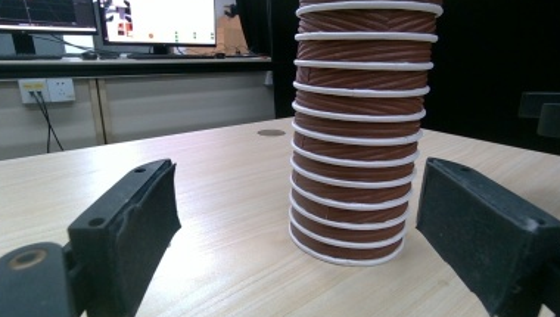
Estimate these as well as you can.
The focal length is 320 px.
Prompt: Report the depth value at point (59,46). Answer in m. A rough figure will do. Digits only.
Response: 1.47

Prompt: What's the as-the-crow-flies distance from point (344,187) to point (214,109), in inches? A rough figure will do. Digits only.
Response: 57

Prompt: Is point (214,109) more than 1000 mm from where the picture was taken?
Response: yes

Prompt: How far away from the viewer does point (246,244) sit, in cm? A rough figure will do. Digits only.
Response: 24

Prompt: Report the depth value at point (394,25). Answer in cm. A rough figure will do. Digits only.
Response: 17

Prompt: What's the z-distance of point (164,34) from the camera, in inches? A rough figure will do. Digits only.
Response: 64

